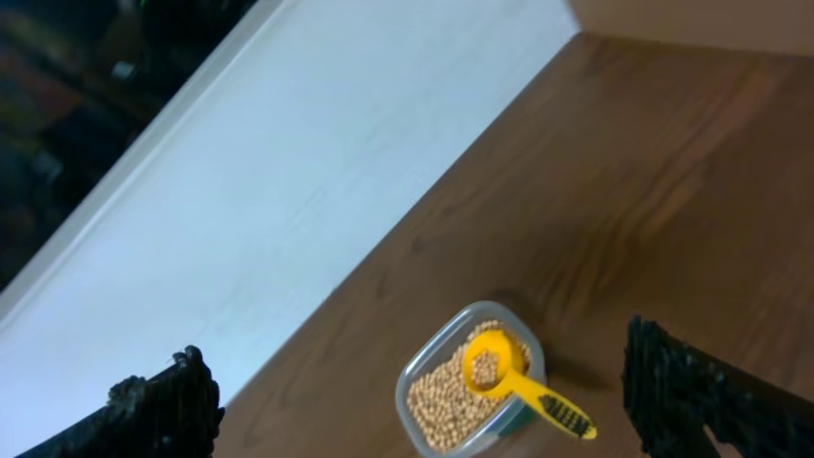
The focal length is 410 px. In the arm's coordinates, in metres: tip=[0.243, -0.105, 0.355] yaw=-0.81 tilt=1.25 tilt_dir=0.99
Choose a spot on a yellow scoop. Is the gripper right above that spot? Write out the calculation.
Yellow scoop: at (552, 406)
Going straight down, the gripper lands: below the image
Gap right in the image ≈ -0.048 m
Gap up in the image ≈ 0.086 m
Image right, in the arm's axes = (cos(yaw), sin(yaw)) = (cos(-0.81), sin(-0.81)) = (0.689, -0.724)
Image up, in the arm's axes = (-sin(yaw), cos(yaw)) = (0.724, 0.689)
Move = gap right × image right + gap up × image up = -0.048 × (0.689, -0.724) + 0.086 × (0.724, 0.689) = (0.029, 0.094) m
New position = tip + move = (0.243, -0.105) + (0.029, 0.094) = (0.272, -0.011) m
Length of the move = √(0.029² + 0.094²) = 0.098 m
Lined up (within 0.02 m)? 0.098 ≥ 0.02, so no
